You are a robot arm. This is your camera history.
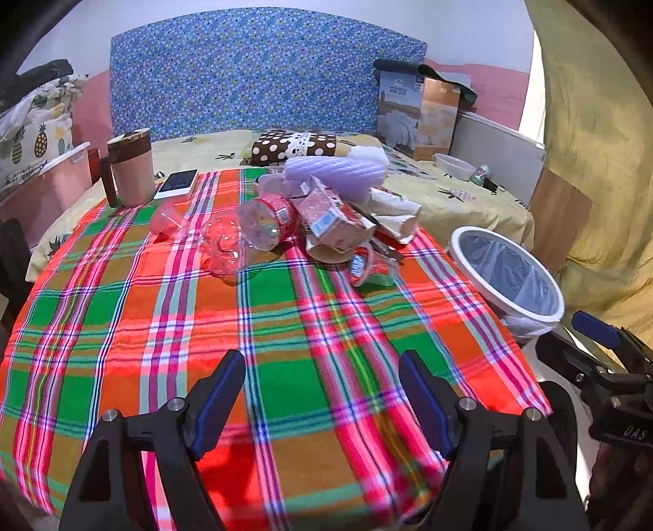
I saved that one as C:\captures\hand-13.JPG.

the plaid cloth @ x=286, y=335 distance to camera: 7.7 inches
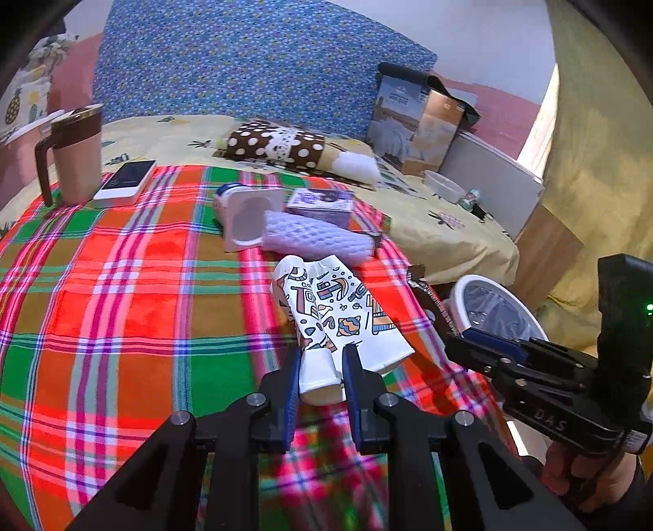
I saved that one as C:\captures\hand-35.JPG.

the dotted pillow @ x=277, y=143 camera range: 24.5 inches
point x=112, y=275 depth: 6.3 inches
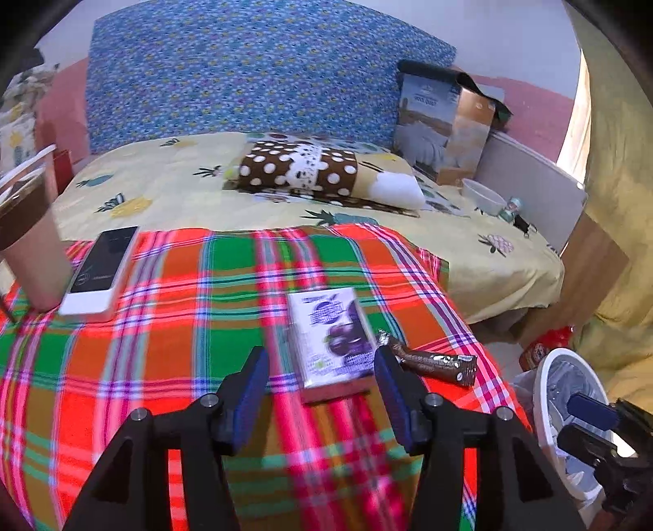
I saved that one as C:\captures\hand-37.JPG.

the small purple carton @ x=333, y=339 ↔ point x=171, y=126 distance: 48.7 inches
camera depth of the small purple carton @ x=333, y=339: 5.9 inches
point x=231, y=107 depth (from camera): 34.2 inches
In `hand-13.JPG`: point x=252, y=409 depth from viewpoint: 5.8 inches
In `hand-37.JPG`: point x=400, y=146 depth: 44.7 inches
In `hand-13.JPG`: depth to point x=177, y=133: 40.7 inches
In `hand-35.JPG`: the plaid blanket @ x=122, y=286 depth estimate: 6.2 inches
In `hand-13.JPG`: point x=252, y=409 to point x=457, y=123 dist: 65.4 inches
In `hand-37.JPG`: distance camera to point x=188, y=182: 21.9 inches
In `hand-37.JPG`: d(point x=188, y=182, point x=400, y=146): 42.0 inches
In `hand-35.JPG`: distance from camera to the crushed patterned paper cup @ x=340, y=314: 5.7 inches
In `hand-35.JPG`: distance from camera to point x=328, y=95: 43.1 inches
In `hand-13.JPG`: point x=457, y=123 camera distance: 43.9 inches
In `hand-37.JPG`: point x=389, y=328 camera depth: 8.3 inches
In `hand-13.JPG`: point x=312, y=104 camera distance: 46.5 inches
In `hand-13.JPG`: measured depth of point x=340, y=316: 8.6 inches
